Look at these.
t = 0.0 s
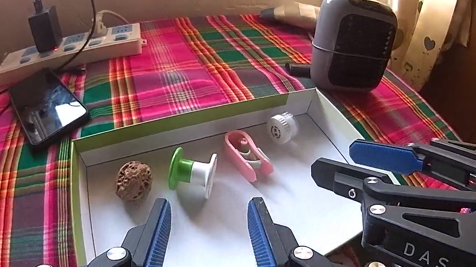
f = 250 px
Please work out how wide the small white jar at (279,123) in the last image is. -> 29 mm.
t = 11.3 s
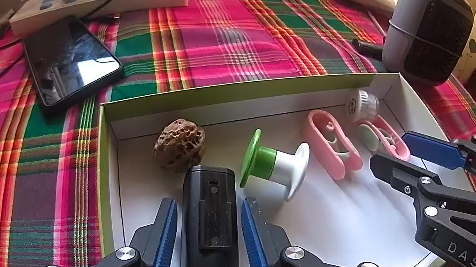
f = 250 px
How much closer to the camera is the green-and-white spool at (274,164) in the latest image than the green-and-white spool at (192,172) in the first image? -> 53 mm.
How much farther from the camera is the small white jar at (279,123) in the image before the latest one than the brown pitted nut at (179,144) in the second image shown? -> 90 mm.
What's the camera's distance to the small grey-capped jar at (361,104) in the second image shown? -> 158 mm.
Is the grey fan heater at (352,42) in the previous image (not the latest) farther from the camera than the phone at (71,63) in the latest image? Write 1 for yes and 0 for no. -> 1
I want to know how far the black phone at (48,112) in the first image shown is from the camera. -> 246 mm.
